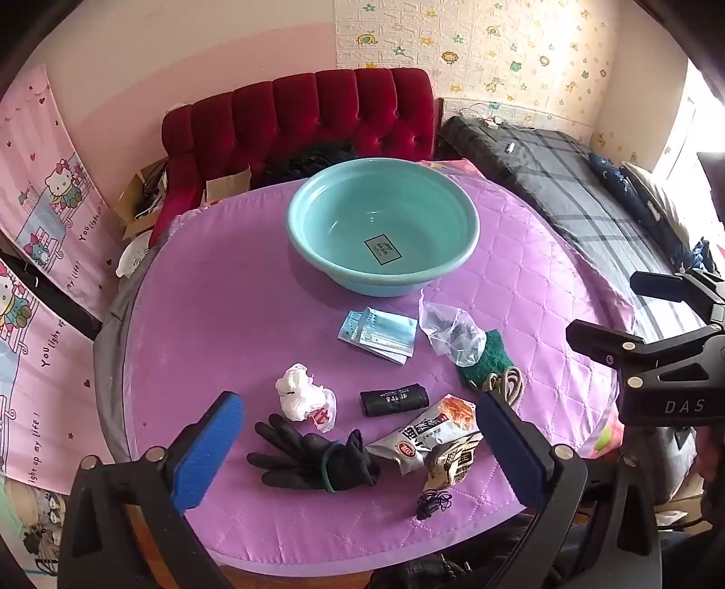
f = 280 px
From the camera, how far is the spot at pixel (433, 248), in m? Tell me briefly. In camera coordinates, the spot at pixel (433, 248) has a depth of 0.433 m.
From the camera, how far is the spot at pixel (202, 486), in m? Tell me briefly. In camera coordinates, the spot at pixel (202, 486) has a depth of 0.073 m.
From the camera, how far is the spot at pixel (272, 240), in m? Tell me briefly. In camera coordinates, the spot at pixel (272, 240) has a depth of 0.461 m.
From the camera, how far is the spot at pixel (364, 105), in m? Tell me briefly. In camera coordinates, the spot at pixel (364, 105) has a depth of 0.969 m.
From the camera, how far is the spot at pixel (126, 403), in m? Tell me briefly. In camera coordinates, the spot at pixel (126, 403) has a depth of 0.307 m.
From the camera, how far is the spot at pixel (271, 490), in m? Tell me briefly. In camera coordinates, the spot at pixel (271, 490) has a depth of 0.272 m.
